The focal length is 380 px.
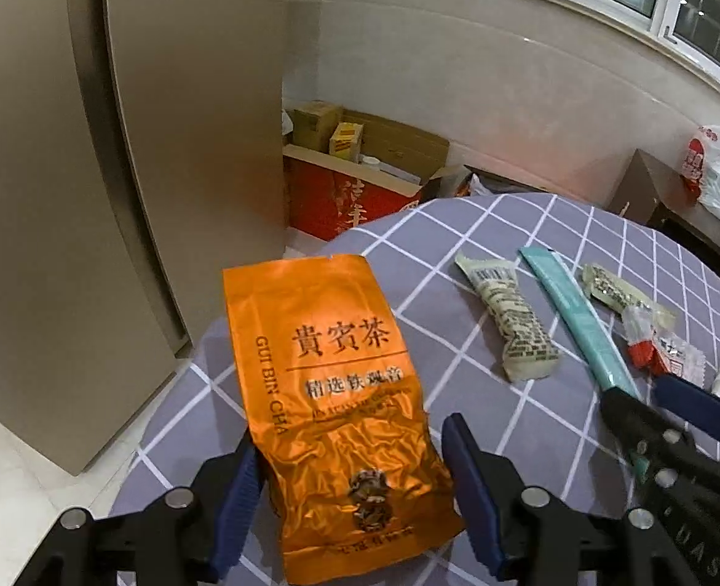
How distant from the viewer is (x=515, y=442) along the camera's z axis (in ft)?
0.415

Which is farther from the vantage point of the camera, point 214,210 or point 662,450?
point 214,210

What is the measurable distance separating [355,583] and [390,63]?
47.48 inches

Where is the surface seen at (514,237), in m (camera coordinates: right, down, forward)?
(0.095, -0.036, 0.218)

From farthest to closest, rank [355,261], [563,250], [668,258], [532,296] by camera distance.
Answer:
1. [668,258]
2. [563,250]
3. [532,296]
4. [355,261]

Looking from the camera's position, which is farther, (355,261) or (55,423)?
(55,423)

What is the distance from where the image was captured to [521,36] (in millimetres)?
760

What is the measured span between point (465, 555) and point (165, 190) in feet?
2.372

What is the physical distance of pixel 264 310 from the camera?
0.119 meters

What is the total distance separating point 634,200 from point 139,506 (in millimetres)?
919

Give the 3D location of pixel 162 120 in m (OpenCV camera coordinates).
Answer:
(-0.339, -0.308, 0.546)

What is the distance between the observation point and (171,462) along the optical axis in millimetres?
108

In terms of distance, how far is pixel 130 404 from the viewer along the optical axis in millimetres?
747

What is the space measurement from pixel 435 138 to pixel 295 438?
1.145 m

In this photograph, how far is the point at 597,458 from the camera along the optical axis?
12.3cm

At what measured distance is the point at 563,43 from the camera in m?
0.712

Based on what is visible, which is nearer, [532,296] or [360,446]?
[360,446]

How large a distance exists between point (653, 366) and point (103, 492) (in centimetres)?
98.3

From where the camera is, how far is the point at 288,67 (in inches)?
45.45

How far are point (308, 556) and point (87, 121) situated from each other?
24.06 inches

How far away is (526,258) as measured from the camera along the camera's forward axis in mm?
205

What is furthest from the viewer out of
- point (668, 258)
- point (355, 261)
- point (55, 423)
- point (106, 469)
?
point (106, 469)

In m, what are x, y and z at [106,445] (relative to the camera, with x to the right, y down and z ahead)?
(-0.622, 0.356, 0.713)
